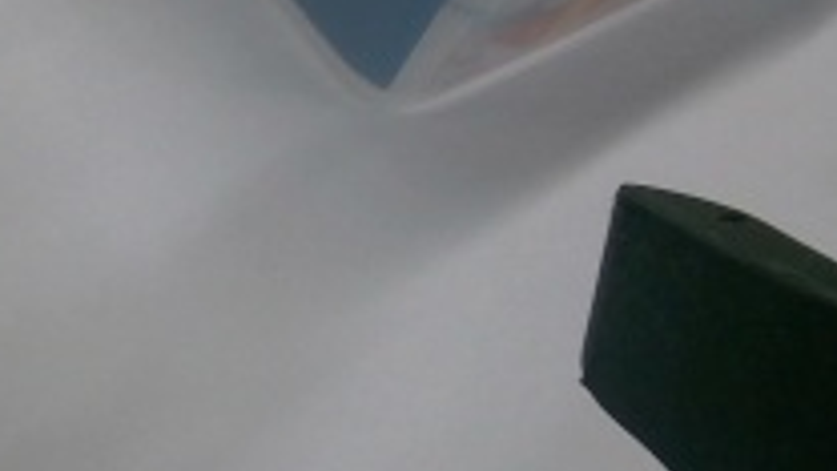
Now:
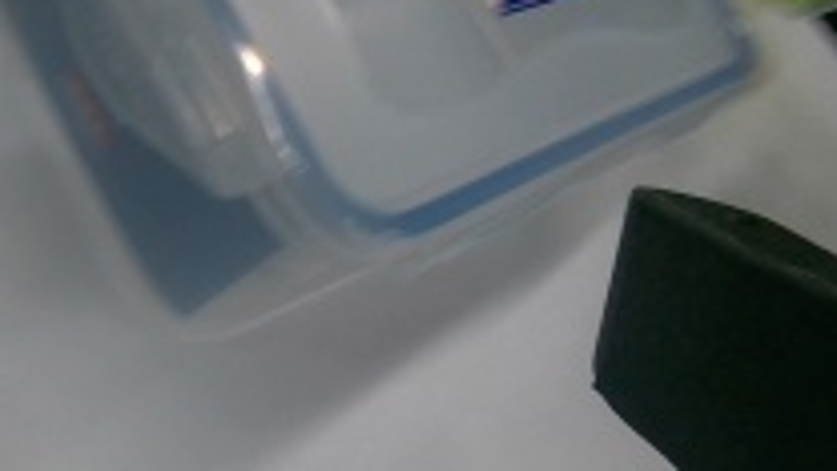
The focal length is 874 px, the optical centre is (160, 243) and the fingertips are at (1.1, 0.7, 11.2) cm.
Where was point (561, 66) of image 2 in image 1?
out of view
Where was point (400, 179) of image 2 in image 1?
out of view
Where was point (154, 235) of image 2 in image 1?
[342, 9]
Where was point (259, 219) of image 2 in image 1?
out of view
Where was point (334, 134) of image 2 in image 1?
out of view
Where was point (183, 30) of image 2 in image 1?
out of view
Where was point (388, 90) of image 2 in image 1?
out of view
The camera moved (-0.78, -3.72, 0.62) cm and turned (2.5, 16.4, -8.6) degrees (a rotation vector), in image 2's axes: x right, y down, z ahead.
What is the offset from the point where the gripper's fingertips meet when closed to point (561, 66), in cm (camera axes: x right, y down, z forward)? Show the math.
In image 1: out of view, so can't triangulate
Estimated depth ≈ 18.8 cm
Right of the camera = (x - centre x) · depth / focal length = (561 - 160) · 18.8 / 874 = 8.6 cm
Down from the camera = (y - centre y) · depth / focal length = (66 - 243) · 18.8 / 874 = -3.8 cm
From the fingertips = (right, down, depth) - fingertips = (8.6, -3.8, 18.8) - (1.1, 0.7, 11.2) = (7.5, -4.5, 7.6) cm
Would the fingertips close on that exact spot? no
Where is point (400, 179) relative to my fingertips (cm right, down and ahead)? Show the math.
In image 1: out of view, so can't triangulate
Estimated depth ≈ 15.0 cm
Right of the camera = (x - centre x) · depth / focal length = (400 - 160) · 15.0 / 874 = 4.1 cm
Down from the camera = (y - centre y) · depth / focal length = (179 - 243) · 15.0 / 874 = -1.1 cm
From the fingertips = (right, down, depth) - fingertips = (4.1, -1.1, 15.0) - (1.1, 0.7, 11.2) = (3.0, -1.8, 3.8) cm
Would the fingertips close on that exact spot? no
